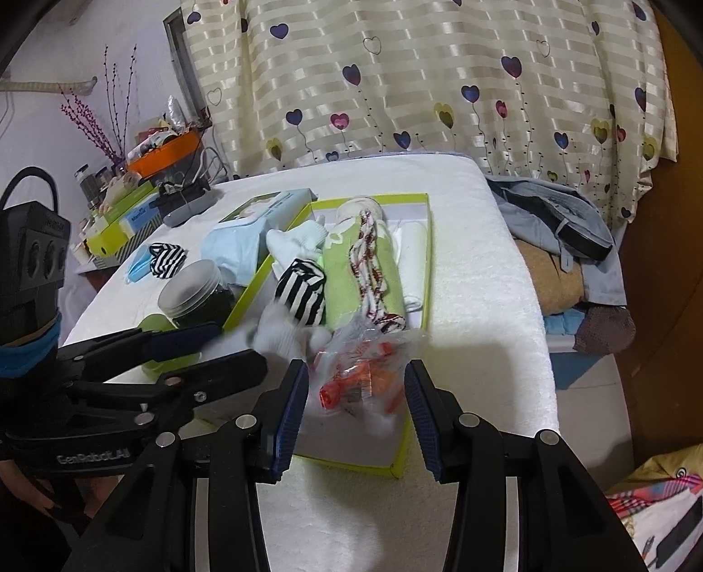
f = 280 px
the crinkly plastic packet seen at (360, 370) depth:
5.8 in
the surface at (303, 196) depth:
13.2 in
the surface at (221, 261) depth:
10.5 in
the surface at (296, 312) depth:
7.9 in
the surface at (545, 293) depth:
17.8 in
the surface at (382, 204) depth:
12.6 in
